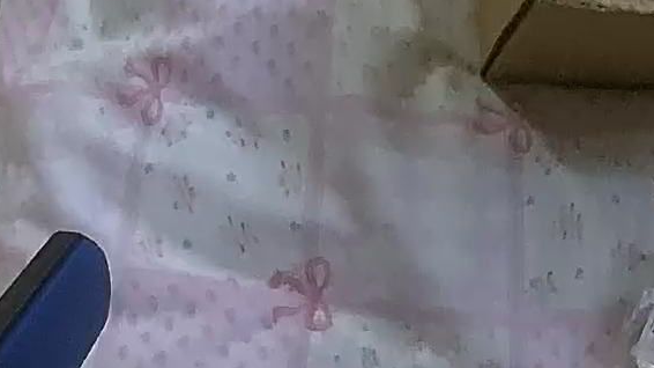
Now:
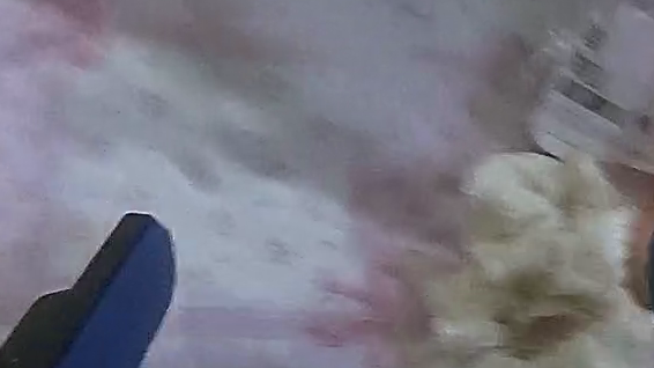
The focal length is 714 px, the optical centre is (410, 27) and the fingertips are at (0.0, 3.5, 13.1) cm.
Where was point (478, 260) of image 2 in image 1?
out of view
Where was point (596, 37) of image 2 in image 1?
out of view
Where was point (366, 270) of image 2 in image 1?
out of view
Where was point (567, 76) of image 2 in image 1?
out of view
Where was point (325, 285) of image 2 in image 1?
out of view
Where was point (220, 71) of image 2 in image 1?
[415, 332]
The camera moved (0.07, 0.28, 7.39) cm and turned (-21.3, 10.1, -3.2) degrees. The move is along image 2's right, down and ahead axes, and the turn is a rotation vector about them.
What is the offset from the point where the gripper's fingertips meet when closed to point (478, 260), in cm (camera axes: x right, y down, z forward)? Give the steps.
Match in image 1: out of view, so can't triangulate
Depth ≈ 13.2 cm
Right of the camera ≈ 1.3 cm
Down from the camera ≈ 4.5 cm
From the fingertips = (right, down, depth) - fingertips = (1.3, 4.5, 13.2) - (0.0, 3.5, 13.1) = (1.3, 1.0, 0.1) cm
Between the fingers? yes
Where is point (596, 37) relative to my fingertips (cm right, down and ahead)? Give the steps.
Match in image 1: out of view, so can't triangulate
Depth ≈ 15.8 cm
Right of the camera = (x - centre x) · depth / focal length = (596 - 410) · 15.8 / 714 = 4.1 cm
Down from the camera = (y - centre y) · depth / focal length = (37 - 27) · 15.8 / 714 = 0.2 cm
From the fingertips = (right, down, depth) - fingertips = (4.1, 0.2, 15.8) - (0.0, 3.5, 13.1) = (4.1, -3.3, 2.7) cm
Between the fingers? no
